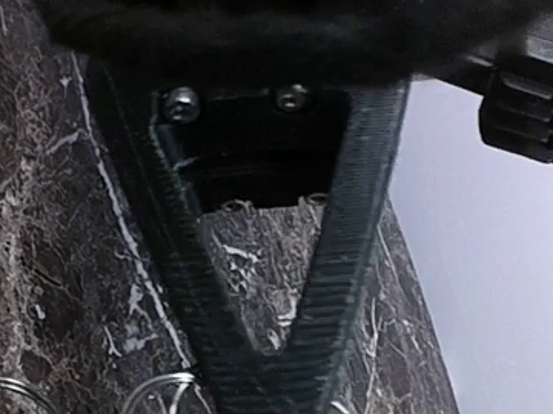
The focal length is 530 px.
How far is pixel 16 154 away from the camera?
27.1 cm

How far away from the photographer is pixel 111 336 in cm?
27.1

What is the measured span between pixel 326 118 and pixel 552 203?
664 millimetres

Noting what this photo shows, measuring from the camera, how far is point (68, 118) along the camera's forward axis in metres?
0.316

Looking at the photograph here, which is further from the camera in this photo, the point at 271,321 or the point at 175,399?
the point at 271,321

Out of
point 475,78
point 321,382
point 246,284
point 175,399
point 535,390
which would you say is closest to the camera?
point 321,382

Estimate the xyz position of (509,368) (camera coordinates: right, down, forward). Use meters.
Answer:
(0.321, 0.216, 0.649)

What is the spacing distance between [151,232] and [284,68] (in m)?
0.039

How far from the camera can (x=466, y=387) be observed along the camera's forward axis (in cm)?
67.9

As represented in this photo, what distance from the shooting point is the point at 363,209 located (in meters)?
0.091

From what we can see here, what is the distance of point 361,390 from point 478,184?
1.287ft

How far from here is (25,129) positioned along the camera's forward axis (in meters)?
0.283

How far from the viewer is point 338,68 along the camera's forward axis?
0.312ft

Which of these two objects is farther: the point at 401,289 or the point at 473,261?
the point at 473,261

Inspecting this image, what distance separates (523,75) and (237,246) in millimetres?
311

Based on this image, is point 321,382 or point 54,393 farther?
point 54,393

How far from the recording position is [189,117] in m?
0.098

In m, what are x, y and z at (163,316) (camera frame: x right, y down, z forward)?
(-0.069, 0.066, 0.309)

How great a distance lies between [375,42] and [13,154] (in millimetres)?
239

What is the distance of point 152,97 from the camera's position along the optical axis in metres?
0.096

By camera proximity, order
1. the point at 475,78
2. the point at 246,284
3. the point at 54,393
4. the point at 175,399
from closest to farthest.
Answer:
the point at 475,78, the point at 54,393, the point at 175,399, the point at 246,284

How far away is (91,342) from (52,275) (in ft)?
0.135

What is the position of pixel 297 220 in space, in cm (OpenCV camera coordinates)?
(2.0, 1.2, 49.9)
